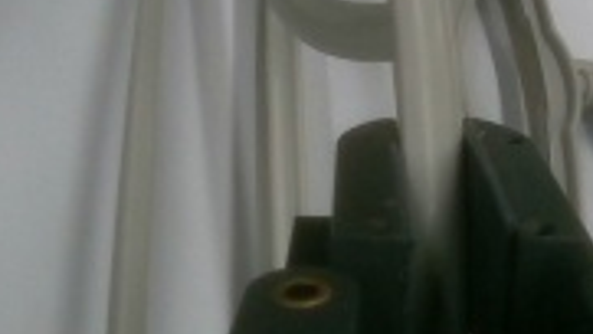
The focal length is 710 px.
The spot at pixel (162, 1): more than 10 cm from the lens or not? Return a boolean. True
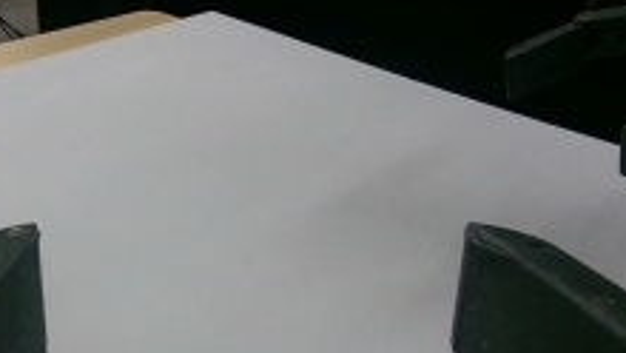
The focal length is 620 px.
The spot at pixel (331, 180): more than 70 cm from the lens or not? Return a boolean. False
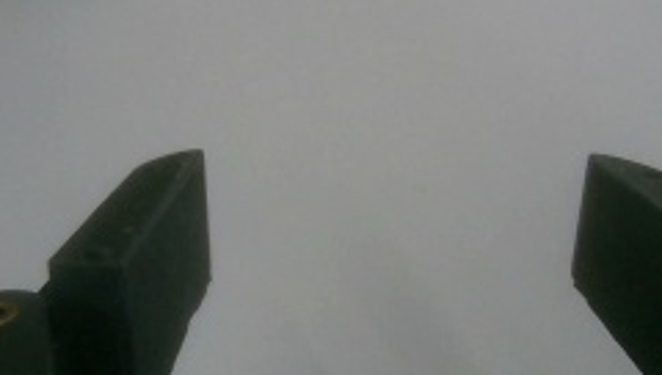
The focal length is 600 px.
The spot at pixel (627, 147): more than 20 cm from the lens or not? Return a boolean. True
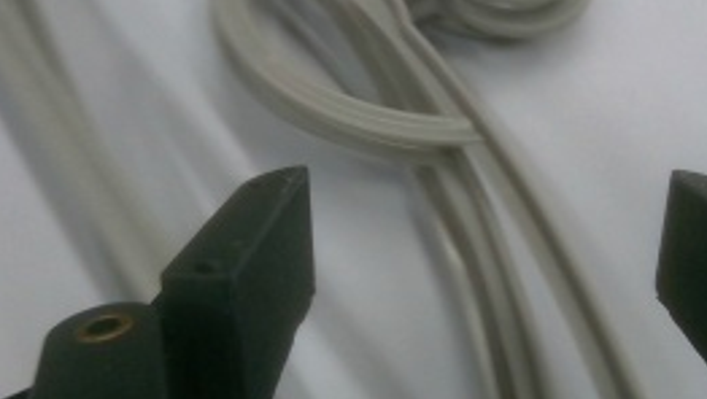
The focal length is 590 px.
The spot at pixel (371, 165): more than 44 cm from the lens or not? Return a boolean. False
